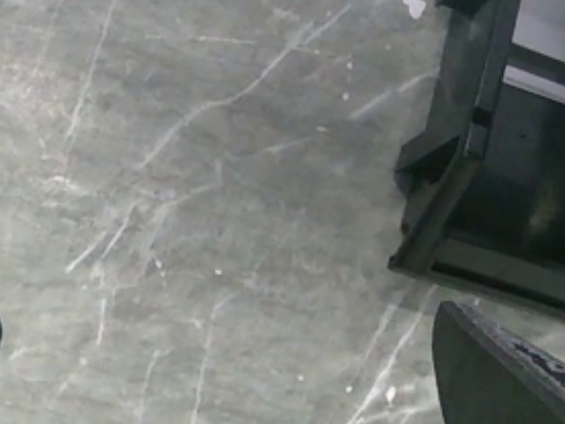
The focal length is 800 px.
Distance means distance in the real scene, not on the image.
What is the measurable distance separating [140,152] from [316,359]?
12.1cm

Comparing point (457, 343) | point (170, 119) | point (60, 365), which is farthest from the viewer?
point (170, 119)

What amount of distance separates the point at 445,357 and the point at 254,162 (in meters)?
0.230

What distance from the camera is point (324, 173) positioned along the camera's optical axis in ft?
1.235

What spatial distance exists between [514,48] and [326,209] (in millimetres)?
130

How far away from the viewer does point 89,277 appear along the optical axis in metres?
0.342

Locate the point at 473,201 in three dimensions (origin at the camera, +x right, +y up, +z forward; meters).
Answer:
(0.091, 0.005, 0.390)

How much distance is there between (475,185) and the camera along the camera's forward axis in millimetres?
391

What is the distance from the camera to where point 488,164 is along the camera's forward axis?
0.395m

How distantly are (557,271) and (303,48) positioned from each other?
0.505ft

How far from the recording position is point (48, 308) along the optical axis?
335 mm

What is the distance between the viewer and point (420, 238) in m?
0.334

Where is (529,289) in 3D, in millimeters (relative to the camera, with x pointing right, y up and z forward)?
(107, -34, 353)

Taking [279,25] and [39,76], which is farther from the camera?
[279,25]

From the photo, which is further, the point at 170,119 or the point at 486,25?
the point at 170,119

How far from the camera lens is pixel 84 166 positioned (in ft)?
1.148

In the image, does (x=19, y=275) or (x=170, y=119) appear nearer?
(x=19, y=275)

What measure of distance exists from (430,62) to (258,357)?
6.62 inches

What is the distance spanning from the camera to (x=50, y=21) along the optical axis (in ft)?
1.173

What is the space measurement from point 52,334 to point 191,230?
7.5 centimetres

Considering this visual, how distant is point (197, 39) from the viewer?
0.373 metres

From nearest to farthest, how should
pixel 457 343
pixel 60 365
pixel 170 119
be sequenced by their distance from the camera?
pixel 457 343
pixel 60 365
pixel 170 119

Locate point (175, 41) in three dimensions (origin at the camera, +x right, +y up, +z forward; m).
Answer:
(-0.050, 0.079, 0.370)
